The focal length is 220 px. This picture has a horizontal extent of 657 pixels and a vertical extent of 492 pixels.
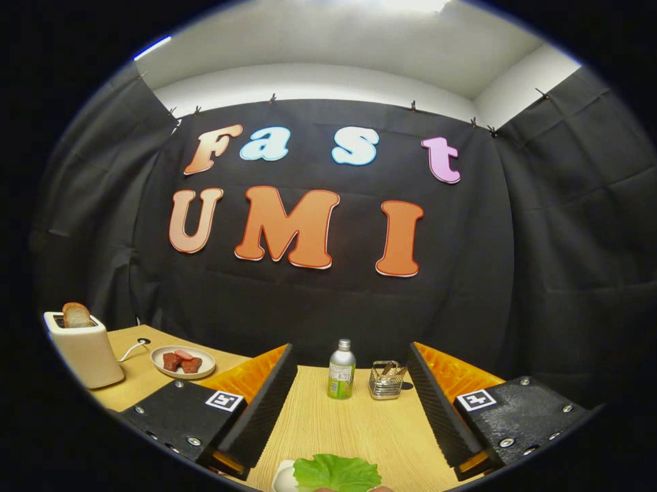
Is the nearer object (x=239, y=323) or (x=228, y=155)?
(x=239, y=323)

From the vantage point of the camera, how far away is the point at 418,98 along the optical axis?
1.005 m

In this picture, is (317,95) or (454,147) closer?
(454,147)

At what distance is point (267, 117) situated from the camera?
0.914m

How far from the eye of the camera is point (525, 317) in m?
0.593

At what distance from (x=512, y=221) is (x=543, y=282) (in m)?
0.356

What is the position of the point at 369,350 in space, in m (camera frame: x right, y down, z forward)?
(0.139, 0.428, 0.713)

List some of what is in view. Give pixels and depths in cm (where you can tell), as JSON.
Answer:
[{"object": "bottle", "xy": [342, 370], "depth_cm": 43.0}, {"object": "toaster", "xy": [83, 349]}, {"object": "bench", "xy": [355, 427]}]

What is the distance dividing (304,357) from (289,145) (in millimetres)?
966

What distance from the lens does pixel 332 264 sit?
77.6 centimetres

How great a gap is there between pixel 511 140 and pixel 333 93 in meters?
1.023

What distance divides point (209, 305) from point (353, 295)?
0.588 m

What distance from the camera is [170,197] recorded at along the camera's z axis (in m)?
0.896

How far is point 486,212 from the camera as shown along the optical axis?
0.756 m

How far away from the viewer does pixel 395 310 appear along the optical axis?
732mm

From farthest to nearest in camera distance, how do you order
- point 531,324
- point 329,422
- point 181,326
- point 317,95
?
point 317,95 → point 181,326 → point 531,324 → point 329,422

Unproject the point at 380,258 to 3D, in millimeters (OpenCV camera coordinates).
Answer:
(179, 50, 767)

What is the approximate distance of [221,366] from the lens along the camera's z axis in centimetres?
52.6
